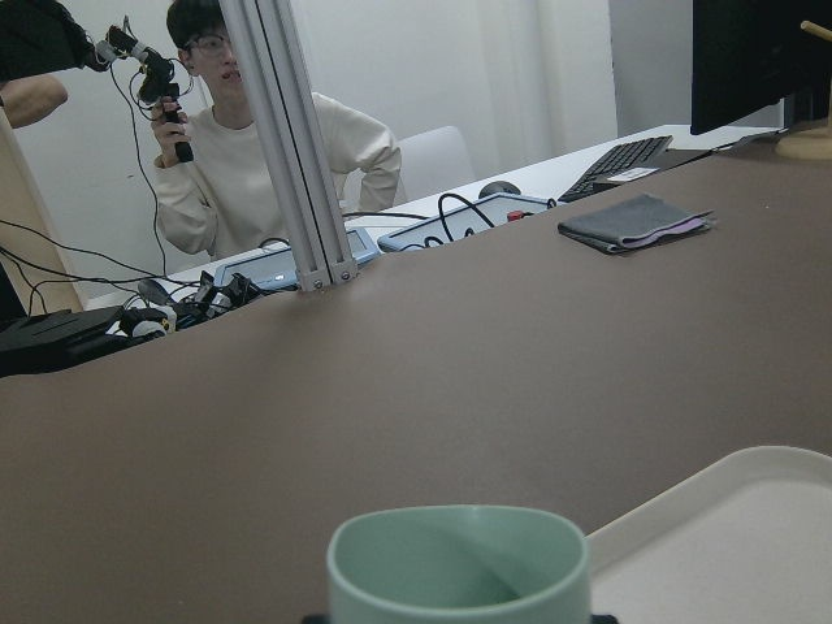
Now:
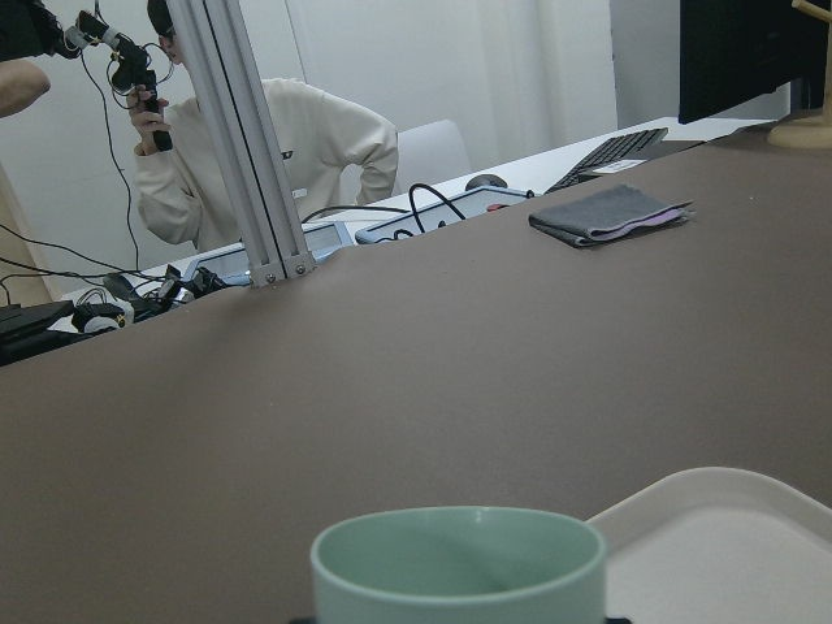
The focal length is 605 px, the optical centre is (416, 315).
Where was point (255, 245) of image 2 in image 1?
[304, 253]
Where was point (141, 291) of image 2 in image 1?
[177, 296]
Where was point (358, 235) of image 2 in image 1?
[381, 242]
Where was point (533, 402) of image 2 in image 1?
[593, 394]
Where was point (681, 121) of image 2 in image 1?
[694, 131]
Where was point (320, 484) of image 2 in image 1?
[411, 467]
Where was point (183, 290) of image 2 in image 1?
[220, 295]
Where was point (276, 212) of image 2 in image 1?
[324, 222]
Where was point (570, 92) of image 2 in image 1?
[570, 100]
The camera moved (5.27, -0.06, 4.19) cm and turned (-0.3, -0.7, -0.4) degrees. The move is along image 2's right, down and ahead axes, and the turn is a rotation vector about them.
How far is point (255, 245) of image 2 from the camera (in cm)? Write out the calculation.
In image 1: (304, 253)
Lens distortion: small
Without the rotation = (304, 253) rotated by (0.3, 0.7, 0.4) degrees = (312, 249)
Disparity in x = 312 − 255 = 57 px
Pixels from centre = 312 − 416 = -104 px
Depth = (focal length × move right − pixels from centre × move ahead) / disparity = (605 × 5.27 − (-104) × 4.19) / 57 = (3188.35 − (-435.76)) / 57 = 3624.11 / 57 = 63.6 cm
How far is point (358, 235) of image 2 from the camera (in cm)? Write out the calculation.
In image 1: (381, 242)
Lens distortion: small
Without the rotation = (381, 242) rotated by (0.3, 0.7, 0.4) degrees = (389, 239)
Disparity in x = 389 − 358 = 31 px
Pixels from centre = 389 − 416 = -27 px
Depth = (focal length × move right − pixels from centre × move ahead) / disparity = (605 × 5.27 − (-27) × 4.19) / 31 = (3188.35 − (-113.13)) / 31 = 3301.48 / 31 = 106.5 cm
